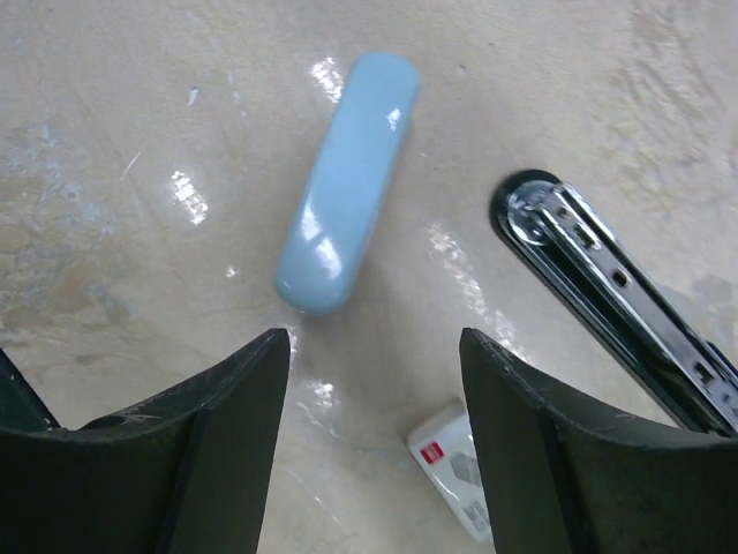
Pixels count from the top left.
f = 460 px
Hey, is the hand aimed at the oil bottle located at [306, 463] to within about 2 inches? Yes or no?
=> oil bottle not visible
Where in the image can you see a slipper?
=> no slipper visible
